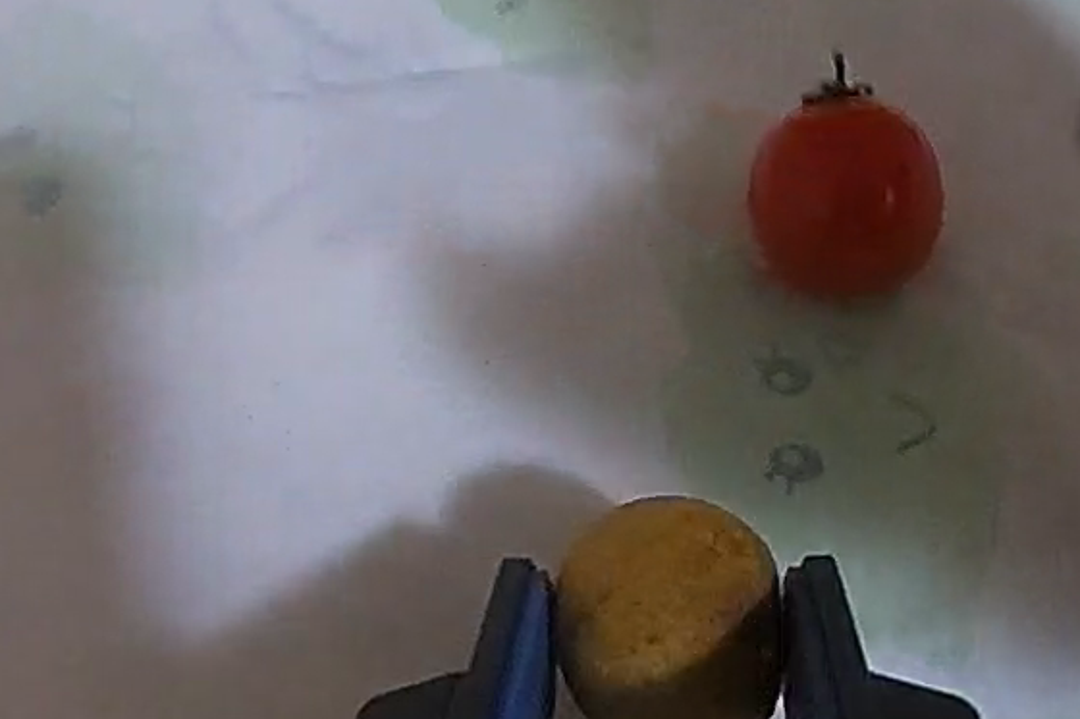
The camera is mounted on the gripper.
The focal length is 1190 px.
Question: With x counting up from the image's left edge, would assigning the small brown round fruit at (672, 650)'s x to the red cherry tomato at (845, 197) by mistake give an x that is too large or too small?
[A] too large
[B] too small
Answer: B

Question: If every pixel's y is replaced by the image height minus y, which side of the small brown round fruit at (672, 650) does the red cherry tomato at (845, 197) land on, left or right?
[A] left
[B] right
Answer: B

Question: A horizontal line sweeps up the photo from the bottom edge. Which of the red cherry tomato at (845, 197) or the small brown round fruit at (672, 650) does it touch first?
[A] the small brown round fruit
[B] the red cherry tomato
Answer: A

